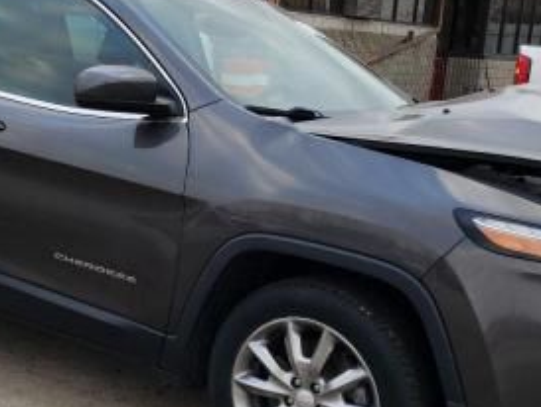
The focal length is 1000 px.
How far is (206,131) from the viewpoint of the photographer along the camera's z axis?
3283 mm

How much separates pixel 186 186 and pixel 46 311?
0.79m

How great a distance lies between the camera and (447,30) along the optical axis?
24409 millimetres

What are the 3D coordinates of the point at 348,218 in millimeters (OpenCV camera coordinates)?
(232, 45, 3009)

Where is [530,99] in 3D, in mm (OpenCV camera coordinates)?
(1007, -403, 3974)

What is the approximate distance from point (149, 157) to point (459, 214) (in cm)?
106

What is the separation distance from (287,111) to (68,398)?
1.48 meters

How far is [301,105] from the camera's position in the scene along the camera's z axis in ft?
12.1

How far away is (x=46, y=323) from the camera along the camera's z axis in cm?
365

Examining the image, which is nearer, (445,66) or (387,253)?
(387,253)

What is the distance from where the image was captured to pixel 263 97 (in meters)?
3.57

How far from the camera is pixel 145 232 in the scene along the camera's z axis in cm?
335

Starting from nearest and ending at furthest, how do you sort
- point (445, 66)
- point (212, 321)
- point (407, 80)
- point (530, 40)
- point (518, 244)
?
point (518, 244) → point (212, 321) → point (407, 80) → point (445, 66) → point (530, 40)

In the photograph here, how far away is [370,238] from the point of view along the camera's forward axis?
9.75 ft

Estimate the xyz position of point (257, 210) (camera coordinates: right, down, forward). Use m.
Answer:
(-0.04, 0.02, 3.15)

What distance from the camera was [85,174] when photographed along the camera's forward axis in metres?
3.44

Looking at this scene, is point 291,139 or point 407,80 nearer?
point 291,139

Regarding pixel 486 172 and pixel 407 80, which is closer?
pixel 486 172

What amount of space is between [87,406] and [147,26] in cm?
151

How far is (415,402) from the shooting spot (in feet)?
9.66

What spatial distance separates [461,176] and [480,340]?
1.62ft

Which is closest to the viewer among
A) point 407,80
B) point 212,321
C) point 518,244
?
point 518,244

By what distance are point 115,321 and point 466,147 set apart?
1341 millimetres
